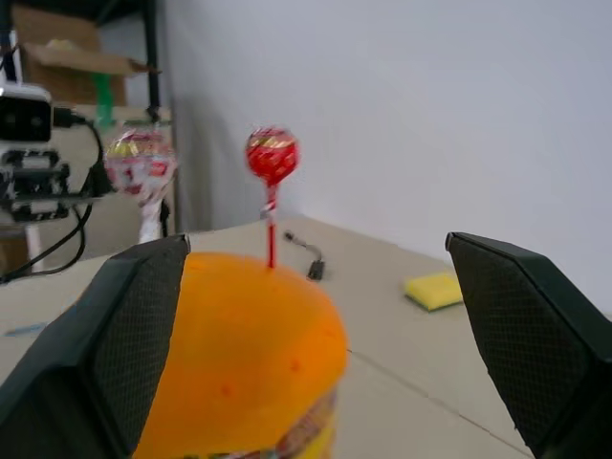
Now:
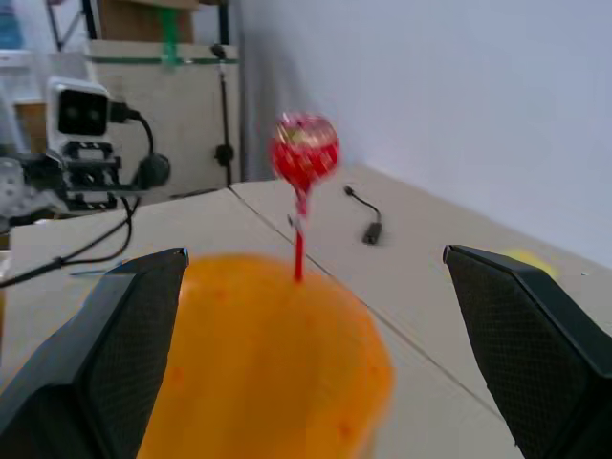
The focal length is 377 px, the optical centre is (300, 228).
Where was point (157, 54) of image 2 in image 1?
[91, 115]
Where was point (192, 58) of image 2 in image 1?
[127, 120]
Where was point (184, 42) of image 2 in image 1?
[117, 105]
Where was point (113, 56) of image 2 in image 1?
hidden
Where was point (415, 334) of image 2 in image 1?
[370, 349]
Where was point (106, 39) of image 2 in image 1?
hidden
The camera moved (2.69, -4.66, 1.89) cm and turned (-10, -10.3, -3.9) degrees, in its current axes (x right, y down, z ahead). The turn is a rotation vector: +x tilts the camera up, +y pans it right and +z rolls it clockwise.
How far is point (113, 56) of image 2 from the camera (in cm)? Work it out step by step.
Match in image 1: hidden, so can't triangulate
Depth by eye ≈ 92.7 cm
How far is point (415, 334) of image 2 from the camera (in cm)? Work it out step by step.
Match in image 1: (370, 349)
Lens distortion: small
Without the rotation = (370, 349) rotated by (10, 10.3, 3.9) degrees = (432, 290)
Parallax in y = 290 - 334 = -44 px
Pixels from centre = 290 - 228 = 62 px
Depth = (focal length × move down - pixels from centre × move ahead) / parallax = (377 × (-4.66) - 62 × 1.89) / (-44) = (-1756.82 - 117.18) / (-44) = -1874 / (-44) = 42.6 cm
